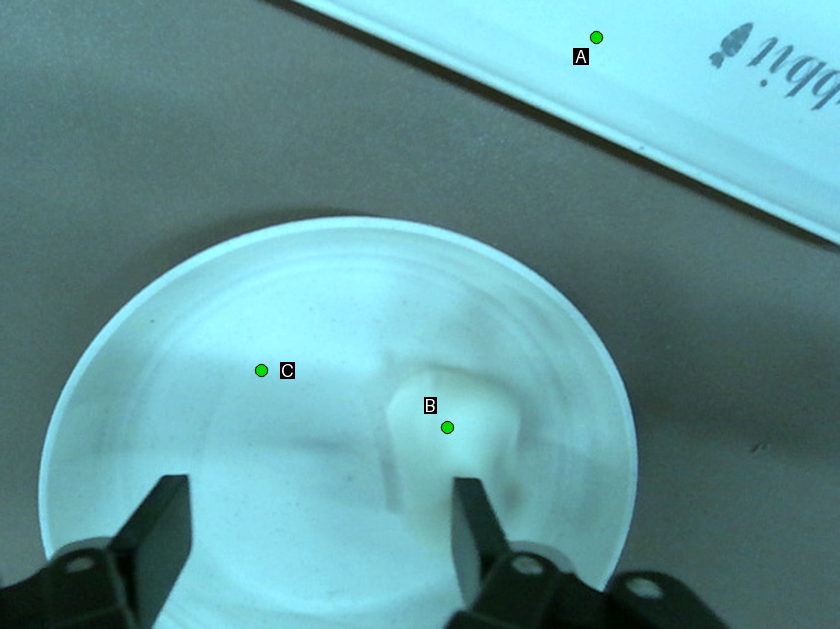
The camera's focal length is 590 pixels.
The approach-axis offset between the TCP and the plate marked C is 3.9 centimetres.
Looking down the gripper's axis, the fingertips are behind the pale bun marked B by 4.0 centimetres.
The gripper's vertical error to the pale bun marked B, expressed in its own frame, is 1.5 centimetres up.
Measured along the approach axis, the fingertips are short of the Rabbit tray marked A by 3.1 centimetres.
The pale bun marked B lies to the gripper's right.
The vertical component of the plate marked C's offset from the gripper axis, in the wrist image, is 3.5 centimetres up.
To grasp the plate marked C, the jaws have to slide left.
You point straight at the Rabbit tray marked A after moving 8.5 centimetres to the right and 14.2 centimetres up.
